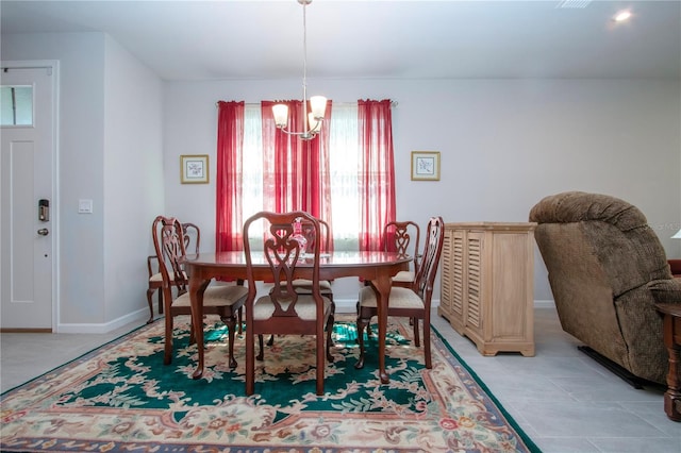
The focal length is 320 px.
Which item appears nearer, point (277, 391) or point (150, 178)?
point (277, 391)

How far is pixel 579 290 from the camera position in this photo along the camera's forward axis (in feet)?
7.21

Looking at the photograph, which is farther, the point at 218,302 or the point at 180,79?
the point at 180,79

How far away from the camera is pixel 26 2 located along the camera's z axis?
8.34ft

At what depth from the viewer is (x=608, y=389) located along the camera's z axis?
187cm

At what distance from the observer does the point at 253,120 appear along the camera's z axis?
153 inches

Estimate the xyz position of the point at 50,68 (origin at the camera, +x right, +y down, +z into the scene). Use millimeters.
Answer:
(-2640, -1438, 2947)

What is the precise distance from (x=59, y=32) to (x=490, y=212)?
476 centimetres

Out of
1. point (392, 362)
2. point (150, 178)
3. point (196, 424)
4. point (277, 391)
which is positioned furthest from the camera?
point (150, 178)

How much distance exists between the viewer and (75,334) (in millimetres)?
2902

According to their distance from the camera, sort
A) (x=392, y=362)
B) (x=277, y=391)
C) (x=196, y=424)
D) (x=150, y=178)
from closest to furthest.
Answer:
(x=196, y=424)
(x=277, y=391)
(x=392, y=362)
(x=150, y=178)

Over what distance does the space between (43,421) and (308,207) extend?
2.75 m

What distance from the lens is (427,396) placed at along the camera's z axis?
5.83ft

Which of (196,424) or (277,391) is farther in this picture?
(277,391)

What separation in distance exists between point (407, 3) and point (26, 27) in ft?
10.9

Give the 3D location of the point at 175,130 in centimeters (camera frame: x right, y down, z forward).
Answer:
(-203, -118, 396)

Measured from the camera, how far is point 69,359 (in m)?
2.31

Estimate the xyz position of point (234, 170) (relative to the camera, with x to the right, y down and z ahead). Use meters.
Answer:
(-1.26, -0.66, 3.85)

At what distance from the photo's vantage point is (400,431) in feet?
4.83

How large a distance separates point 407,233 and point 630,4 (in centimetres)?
269

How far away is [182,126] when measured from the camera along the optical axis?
396 cm

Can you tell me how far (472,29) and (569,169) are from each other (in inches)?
85.6

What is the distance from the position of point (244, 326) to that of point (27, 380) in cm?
151
